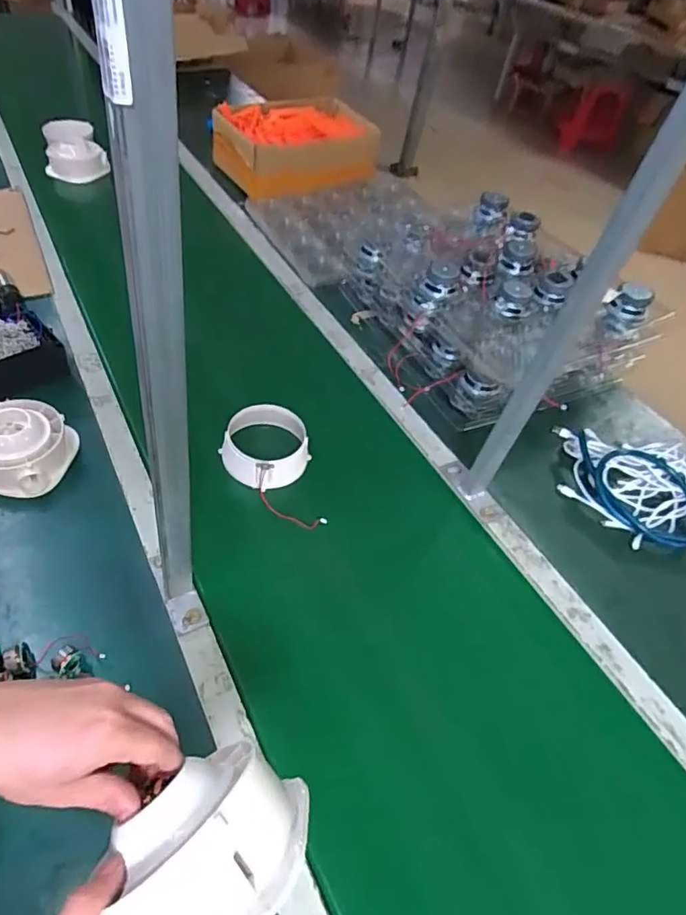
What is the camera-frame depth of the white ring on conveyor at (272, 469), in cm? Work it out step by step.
Edges: (219, 454), (310, 454)
Physical span across the view ≈ 13.5 cm
Span in pixels = 310 − 219 = 91 px
Focal length ≈ 540 px
Depth = focal length × physical span ÷ span in pixels = 540 × 13.5 ÷ 91 = 80.1 cm
